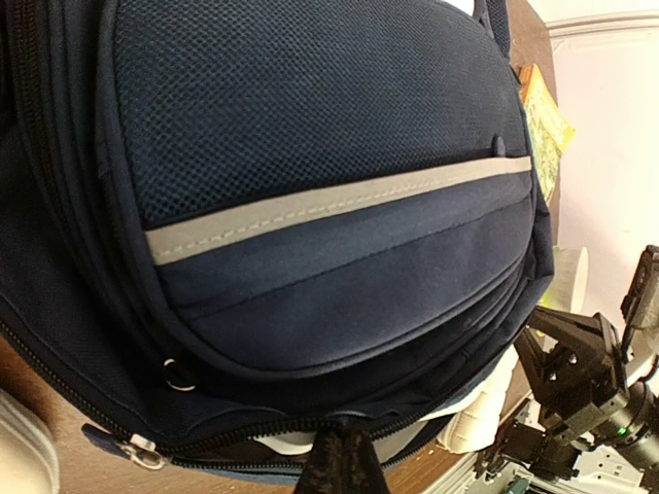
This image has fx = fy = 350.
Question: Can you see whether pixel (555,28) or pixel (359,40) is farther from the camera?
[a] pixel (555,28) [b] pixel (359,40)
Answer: [a]

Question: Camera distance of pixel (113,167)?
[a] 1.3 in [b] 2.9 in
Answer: [b]

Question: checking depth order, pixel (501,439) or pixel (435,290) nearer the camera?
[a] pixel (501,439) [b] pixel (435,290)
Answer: [b]

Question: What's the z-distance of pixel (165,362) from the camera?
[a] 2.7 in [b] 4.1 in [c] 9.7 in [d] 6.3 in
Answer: [b]

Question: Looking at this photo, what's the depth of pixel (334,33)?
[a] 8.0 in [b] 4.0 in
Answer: [b]

